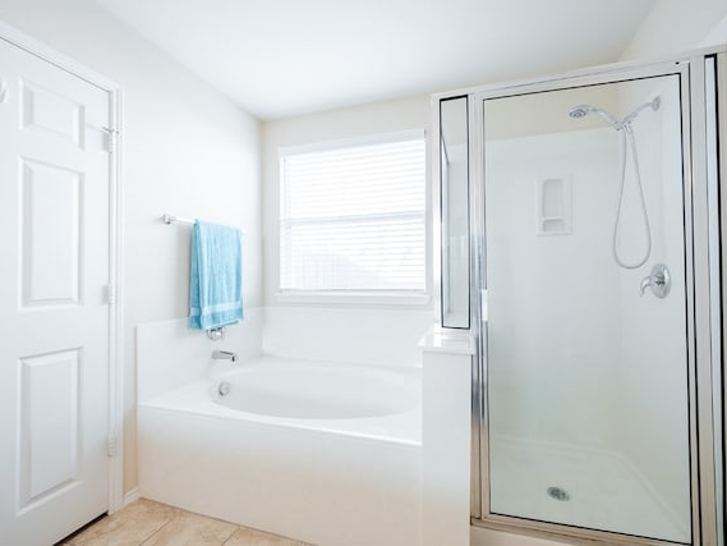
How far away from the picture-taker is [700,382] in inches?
50.3

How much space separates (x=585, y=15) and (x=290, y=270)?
2457 mm

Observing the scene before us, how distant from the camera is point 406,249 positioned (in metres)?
2.62

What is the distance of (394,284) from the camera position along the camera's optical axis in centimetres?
264

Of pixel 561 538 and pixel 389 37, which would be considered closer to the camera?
pixel 561 538

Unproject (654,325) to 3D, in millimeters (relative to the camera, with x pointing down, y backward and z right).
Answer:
(217, -1435, 1207)

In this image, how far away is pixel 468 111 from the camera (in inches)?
60.6

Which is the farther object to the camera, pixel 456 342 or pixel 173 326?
pixel 173 326

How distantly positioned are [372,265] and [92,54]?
1941 millimetres

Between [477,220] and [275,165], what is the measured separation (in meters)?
2.01

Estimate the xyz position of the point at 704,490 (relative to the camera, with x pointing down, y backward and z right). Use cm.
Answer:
(79, -126, 125)

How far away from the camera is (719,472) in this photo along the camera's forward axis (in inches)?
49.1

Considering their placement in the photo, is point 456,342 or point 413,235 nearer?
point 456,342

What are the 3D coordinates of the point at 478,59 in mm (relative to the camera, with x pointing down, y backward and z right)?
(-1302, -2143, 703)

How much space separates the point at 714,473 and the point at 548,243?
102cm

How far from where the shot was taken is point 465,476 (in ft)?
4.41

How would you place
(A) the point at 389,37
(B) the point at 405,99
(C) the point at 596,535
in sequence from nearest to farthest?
(C) the point at 596,535
(A) the point at 389,37
(B) the point at 405,99

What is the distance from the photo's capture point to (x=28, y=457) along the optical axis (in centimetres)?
148

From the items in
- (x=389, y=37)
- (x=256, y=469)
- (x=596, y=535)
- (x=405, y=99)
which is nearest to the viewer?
(x=596, y=535)

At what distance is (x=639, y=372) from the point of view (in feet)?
4.94

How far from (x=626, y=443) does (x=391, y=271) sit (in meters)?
1.66

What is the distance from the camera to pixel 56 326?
157 centimetres

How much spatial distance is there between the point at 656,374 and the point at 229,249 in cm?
245
